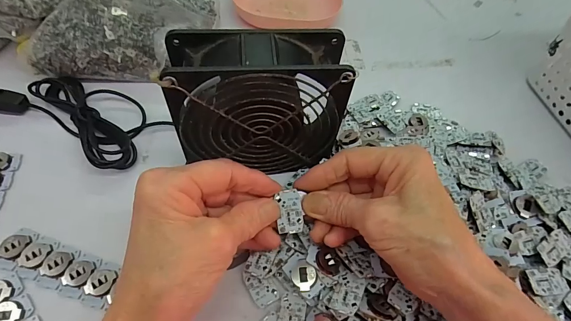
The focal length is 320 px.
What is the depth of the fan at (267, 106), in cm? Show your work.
Edges: (159, 76), (355, 76)
Real size ≈ 14.8 cm
Size in the image = 355 - 159 = 196 px
Distance = focal length * real size / size in the image = 320 * 14.8 / 196 = 24.2 cm
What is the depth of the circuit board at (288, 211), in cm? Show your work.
Edges: (290, 189), (290, 233)
Real size ≈ 3.0 cm
Size in the image = 233 - 189 = 44 px
Distance = focal length * real size / size in the image = 320 * 3.0 / 44 = 21.8 cm
